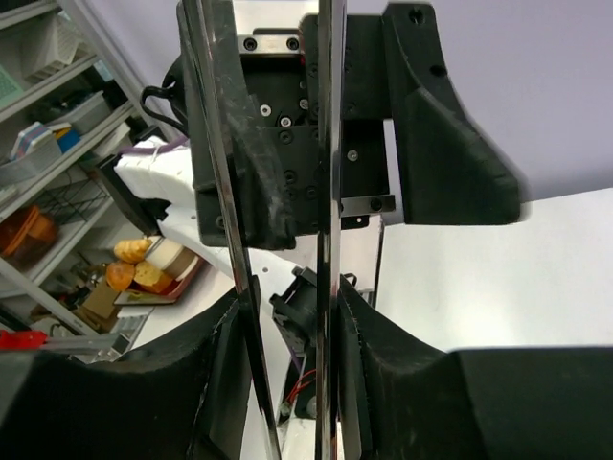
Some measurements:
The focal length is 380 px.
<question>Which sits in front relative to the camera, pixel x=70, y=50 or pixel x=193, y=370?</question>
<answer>pixel x=193, y=370</answer>
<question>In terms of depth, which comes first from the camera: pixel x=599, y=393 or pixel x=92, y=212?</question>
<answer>pixel x=599, y=393</answer>
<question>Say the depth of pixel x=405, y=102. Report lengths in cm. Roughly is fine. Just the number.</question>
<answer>17</answer>
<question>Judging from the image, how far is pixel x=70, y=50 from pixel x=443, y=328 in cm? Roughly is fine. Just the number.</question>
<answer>207</answer>
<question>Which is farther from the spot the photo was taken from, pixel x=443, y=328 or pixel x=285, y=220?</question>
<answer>pixel x=443, y=328</answer>
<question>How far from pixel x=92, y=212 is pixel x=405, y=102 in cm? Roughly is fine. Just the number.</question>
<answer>192</answer>
